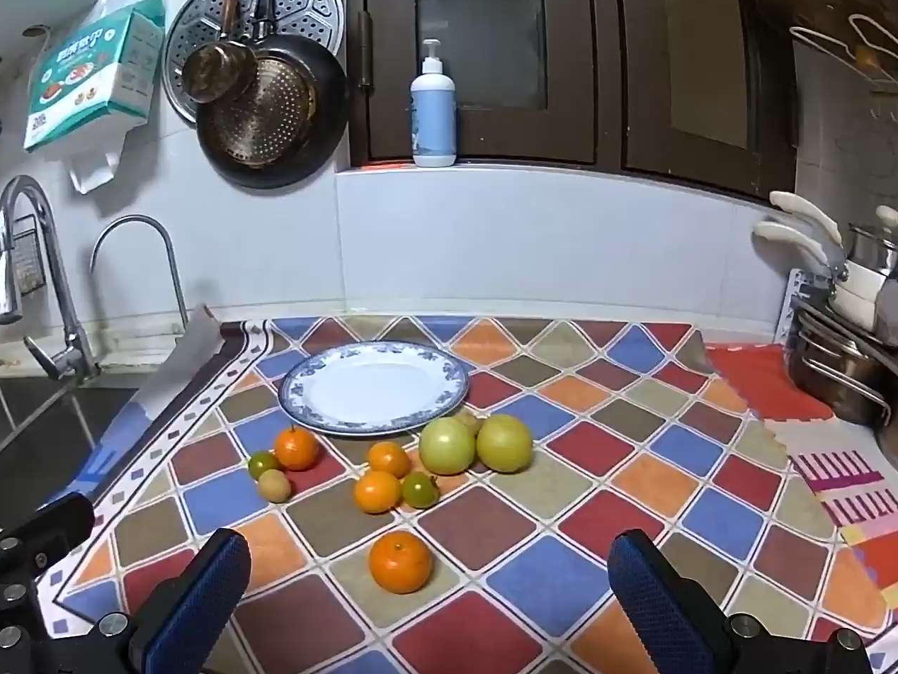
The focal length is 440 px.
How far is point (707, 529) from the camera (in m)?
0.30
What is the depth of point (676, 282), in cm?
56.5
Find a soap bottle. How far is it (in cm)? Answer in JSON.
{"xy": [432, 91], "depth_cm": 46.3}
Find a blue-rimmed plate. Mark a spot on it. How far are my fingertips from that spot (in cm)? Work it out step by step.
Where the fingertips would meet: pixel (432, 521), depth ≈ 12.9 cm
Blue-rimmed plate: pixel (361, 388), depth ≈ 50.9 cm
Ahead = object depth − fingertip depth = 50.9 − 12.9 = 38.0 cm
Right of the fingertips ≈ -8.1 cm
Down from the fingertips ≈ -5.1 cm
Total distance = √(ahead² + right² + down²) = √(38.0² + (-8.1)² + (-5.1)²) = 39.2 cm
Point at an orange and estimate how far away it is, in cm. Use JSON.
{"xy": [401, 564], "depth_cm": 26.1}
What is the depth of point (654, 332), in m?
0.57
